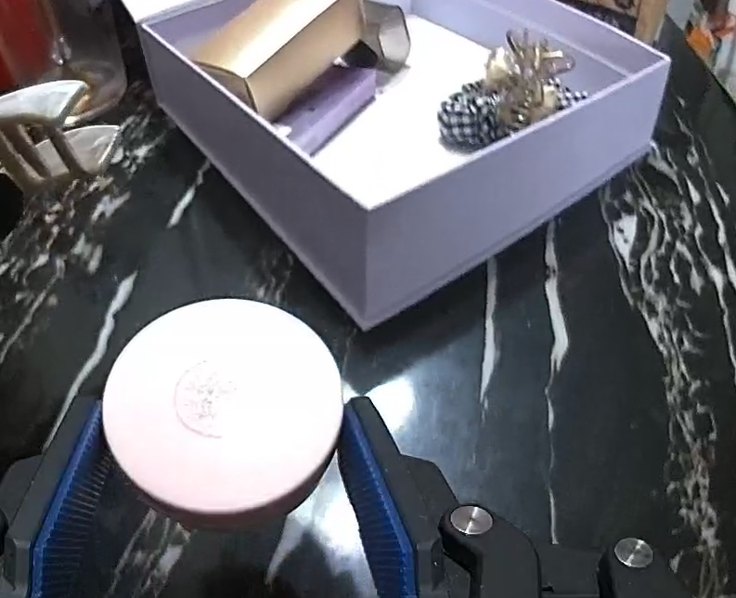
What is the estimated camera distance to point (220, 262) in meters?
0.25

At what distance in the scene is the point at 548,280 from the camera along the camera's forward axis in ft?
0.79

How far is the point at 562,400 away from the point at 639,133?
16.8cm

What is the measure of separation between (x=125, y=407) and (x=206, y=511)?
2.7 centimetres

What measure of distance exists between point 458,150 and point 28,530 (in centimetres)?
27.0

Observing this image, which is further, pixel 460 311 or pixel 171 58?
pixel 171 58

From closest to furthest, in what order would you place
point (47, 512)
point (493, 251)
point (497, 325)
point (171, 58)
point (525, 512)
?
point (47, 512), point (525, 512), point (497, 325), point (493, 251), point (171, 58)

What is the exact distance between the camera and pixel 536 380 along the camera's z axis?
21.0cm

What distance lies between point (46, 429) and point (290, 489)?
0.450ft

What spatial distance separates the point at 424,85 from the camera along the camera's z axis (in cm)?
33.9

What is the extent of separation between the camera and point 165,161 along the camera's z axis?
0.969ft

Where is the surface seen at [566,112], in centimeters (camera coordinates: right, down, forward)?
(8.7, -7.5, 22.3)

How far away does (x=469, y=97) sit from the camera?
0.29 m

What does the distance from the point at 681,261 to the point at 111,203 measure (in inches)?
11.48

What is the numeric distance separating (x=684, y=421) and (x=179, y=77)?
0.29 m

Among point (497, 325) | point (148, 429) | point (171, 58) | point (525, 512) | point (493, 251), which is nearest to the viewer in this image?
point (148, 429)

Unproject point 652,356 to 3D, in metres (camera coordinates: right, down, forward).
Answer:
(0.120, 0.025, 0.217)

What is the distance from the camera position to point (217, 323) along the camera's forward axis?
120mm

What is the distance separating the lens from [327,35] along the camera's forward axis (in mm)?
286

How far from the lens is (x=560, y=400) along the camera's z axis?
205 millimetres

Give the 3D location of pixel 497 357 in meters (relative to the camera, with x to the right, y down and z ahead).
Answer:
(0.050, 0.022, 0.217)

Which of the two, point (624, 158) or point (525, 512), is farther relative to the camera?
point (624, 158)

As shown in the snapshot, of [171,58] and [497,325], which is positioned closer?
[497,325]
